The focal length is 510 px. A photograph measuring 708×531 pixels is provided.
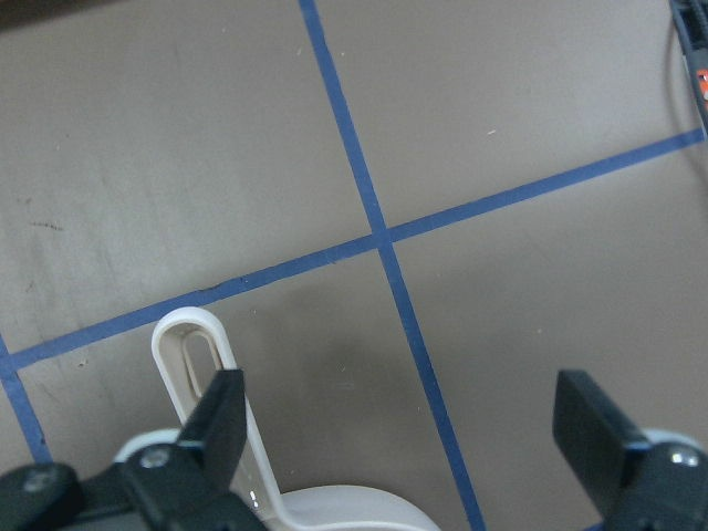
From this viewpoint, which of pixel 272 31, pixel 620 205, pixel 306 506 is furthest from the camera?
pixel 620 205

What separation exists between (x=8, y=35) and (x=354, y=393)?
0.982 ft

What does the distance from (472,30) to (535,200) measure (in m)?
0.121

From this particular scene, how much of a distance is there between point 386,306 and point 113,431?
179 mm

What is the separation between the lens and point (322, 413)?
317 millimetres

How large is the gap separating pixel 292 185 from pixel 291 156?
0.018 m

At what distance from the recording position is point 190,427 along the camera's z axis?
11.0cm

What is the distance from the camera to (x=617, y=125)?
0.349 m

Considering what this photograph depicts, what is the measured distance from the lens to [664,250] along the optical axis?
35.0 cm

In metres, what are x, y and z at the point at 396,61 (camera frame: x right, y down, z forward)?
(0.024, -0.131, 0.331)

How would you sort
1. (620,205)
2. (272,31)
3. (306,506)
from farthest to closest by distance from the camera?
(620,205) > (272,31) > (306,506)

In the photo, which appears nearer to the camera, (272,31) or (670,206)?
(272,31)

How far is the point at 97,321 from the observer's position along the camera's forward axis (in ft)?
0.987

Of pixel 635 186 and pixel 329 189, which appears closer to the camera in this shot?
pixel 329 189

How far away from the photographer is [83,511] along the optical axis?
9.5cm

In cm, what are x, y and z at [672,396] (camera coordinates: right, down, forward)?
(21.3, 9.0, 34.7)

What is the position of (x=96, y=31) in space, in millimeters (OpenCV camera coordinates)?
(-159, -141, 309)

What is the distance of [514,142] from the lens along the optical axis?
339 millimetres

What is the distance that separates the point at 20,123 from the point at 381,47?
223 mm

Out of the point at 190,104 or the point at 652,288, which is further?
the point at 652,288

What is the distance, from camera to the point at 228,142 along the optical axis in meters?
0.314

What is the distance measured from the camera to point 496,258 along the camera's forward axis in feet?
1.095

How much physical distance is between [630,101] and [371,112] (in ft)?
0.593
